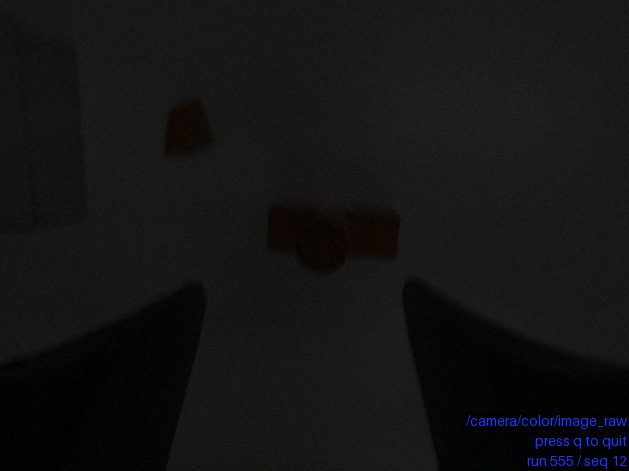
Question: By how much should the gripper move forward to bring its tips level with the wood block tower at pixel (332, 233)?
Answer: Close to 5 centimetres.

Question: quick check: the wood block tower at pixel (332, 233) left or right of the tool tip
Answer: Going by the photo, right.

